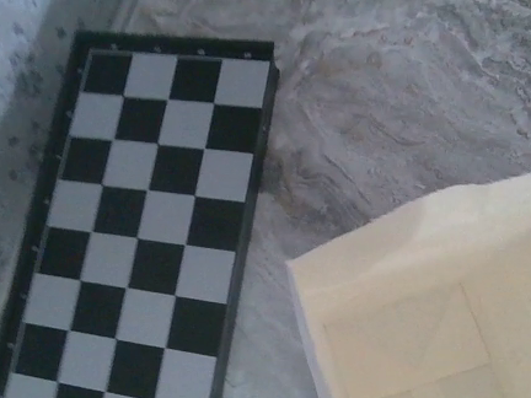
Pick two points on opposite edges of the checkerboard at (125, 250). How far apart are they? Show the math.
Real span ~ 18.2 cm
Edges: (26, 233), (241, 271)
Apparent span = sqrt((241 - 26)**2 + (271 - 233)**2) = 218 px
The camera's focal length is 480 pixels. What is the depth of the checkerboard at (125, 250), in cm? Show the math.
Distance = focal length * real span / apparent span = 480 * 18.2 / 218 = 40.1 cm
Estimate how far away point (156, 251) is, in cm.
37.6
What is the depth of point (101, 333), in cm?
37.0
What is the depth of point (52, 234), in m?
0.39
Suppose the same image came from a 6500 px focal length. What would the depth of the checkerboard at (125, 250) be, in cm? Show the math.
Distance = focal length * real span / apparent span = 6500 * 18.2 / 218 = 542.7 cm
